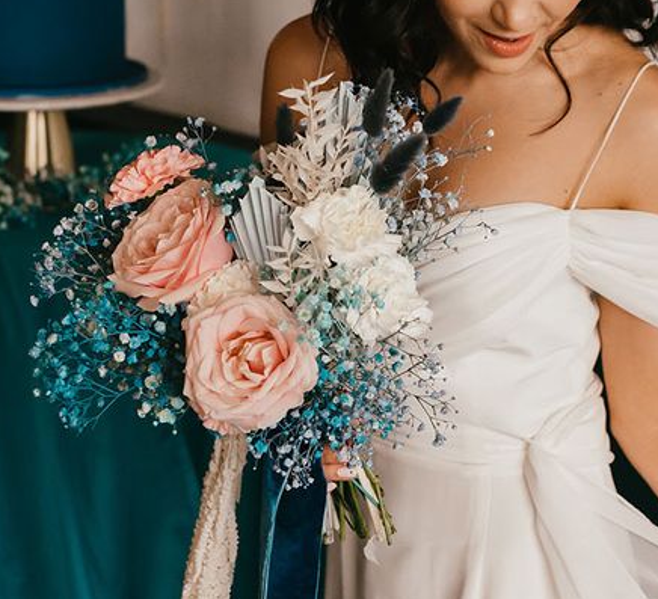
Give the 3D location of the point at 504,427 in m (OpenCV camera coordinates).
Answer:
(0.21, 0.15, 1.65)

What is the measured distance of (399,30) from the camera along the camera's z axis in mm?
1720

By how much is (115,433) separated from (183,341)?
1.08 m

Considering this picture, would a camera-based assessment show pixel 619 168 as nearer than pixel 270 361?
No

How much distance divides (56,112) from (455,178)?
117 centimetres

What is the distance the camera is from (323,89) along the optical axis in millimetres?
1814

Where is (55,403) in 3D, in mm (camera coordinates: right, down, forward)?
(-475, 181, 2502)

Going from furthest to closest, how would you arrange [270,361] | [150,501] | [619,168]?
[150,501]
[619,168]
[270,361]

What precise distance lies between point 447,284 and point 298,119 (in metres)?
0.25

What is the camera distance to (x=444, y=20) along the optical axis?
1.73 metres

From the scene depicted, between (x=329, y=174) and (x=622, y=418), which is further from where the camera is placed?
(x=622, y=418)

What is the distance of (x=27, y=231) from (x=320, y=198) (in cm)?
123

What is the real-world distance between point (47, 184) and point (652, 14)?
4.10 feet

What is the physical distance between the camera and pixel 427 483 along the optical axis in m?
1.69

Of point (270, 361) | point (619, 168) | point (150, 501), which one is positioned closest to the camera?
point (270, 361)

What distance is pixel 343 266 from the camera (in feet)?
4.36

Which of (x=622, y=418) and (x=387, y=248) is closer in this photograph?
(x=387, y=248)

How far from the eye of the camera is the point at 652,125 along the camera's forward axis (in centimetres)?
158

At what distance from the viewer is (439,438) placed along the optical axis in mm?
1449

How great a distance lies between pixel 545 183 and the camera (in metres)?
1.63

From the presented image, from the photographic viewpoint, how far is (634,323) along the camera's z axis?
1.66 meters

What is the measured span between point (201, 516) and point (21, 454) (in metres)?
0.94

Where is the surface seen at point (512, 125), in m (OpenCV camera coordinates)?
(0.22, -0.21, 1.68)
